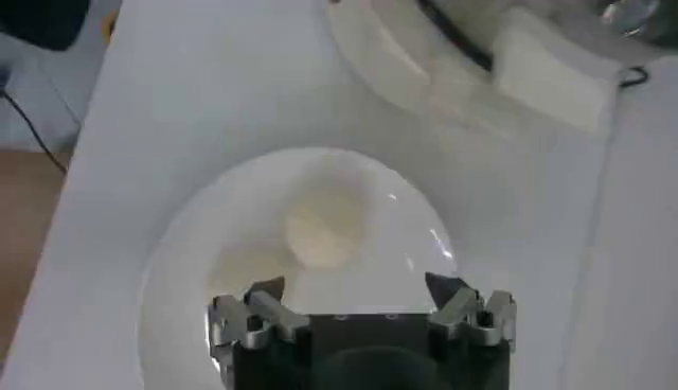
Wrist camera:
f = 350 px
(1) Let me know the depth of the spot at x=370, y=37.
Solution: 29.3 cm.
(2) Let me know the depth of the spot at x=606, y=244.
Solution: 46.2 cm.
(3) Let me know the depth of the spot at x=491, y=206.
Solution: 42.8 cm.
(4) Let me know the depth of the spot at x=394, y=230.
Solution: 37.5 cm.
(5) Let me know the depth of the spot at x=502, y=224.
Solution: 43.5 cm.
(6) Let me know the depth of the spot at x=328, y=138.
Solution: 36.0 cm.
